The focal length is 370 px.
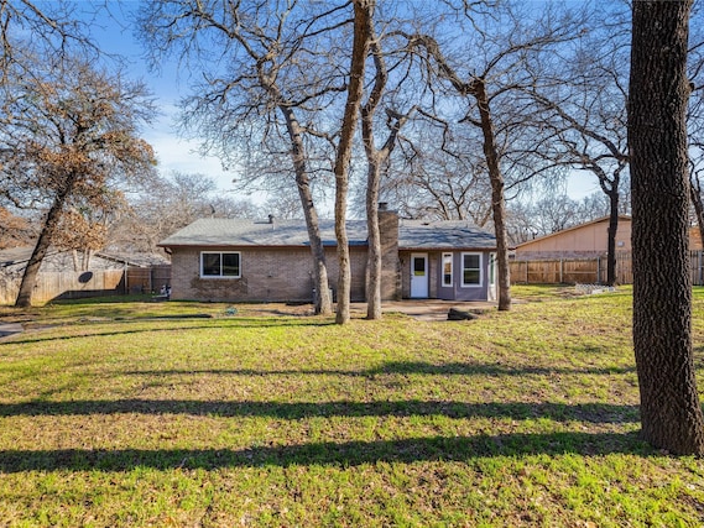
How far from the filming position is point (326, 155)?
11.0 m

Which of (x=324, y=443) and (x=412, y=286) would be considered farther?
(x=412, y=286)

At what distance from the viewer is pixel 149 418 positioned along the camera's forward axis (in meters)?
4.00

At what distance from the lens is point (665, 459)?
332 centimetres

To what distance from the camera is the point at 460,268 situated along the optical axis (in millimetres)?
16174

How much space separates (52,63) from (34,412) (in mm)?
4578

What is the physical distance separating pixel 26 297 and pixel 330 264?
1218 centimetres

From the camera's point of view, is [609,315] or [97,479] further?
[609,315]

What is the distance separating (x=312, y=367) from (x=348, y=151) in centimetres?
511

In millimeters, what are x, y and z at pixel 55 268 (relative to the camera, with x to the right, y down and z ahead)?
(-21311, 349, 25892)

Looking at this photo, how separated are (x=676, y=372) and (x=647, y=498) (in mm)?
1102

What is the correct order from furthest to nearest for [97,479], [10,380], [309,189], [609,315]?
[309,189]
[609,315]
[10,380]
[97,479]

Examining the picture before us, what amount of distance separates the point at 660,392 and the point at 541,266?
25642mm

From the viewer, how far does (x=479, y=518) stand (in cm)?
271

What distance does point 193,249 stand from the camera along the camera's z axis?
51.3 ft

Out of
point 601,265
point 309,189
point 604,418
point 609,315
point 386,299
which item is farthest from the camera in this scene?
point 601,265

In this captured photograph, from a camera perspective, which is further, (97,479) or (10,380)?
(10,380)

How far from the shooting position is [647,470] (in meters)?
3.20

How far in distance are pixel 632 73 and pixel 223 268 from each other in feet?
48.9

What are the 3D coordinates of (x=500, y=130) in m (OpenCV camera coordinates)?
(4.12, -3.73, 10.56)

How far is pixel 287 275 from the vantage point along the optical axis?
1590 cm

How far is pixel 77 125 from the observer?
1351cm

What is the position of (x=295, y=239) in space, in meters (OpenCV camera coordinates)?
(-2.50, -1.08, 16.10)
